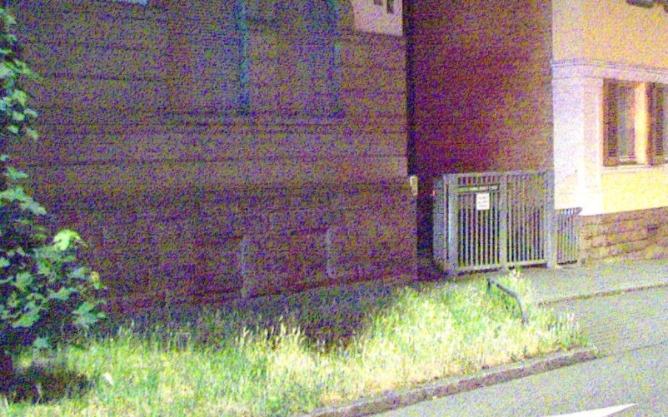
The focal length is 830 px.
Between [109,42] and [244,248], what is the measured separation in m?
2.77

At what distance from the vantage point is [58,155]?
26.0 ft

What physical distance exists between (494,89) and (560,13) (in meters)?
1.88

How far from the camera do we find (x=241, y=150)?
9.55 meters

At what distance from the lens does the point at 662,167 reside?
16960 mm

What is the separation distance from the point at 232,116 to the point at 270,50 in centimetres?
99

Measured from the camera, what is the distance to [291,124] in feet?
33.1

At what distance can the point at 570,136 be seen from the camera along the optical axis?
49.9 ft

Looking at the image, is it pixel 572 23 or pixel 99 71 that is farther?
pixel 572 23

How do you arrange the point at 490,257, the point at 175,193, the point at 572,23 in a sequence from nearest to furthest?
the point at 175,193 < the point at 490,257 < the point at 572,23

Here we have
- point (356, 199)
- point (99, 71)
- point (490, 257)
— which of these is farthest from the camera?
point (490, 257)

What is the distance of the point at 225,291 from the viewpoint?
375 inches

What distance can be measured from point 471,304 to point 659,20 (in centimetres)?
1030

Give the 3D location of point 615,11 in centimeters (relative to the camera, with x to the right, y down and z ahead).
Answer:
(514, -349, 1548)

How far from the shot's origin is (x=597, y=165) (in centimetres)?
1525

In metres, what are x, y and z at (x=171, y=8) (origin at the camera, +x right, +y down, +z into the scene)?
(-1.80, -2.12, 8.94)

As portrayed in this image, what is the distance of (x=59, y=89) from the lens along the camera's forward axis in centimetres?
792

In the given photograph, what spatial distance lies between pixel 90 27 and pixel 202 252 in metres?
2.68

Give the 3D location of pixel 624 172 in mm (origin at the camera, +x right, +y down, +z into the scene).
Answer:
(5383, -647, 15840)

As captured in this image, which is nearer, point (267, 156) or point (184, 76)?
point (184, 76)

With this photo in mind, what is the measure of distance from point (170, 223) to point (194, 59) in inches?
72.4

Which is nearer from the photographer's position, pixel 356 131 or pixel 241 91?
pixel 241 91

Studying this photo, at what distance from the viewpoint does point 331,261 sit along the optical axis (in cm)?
1063
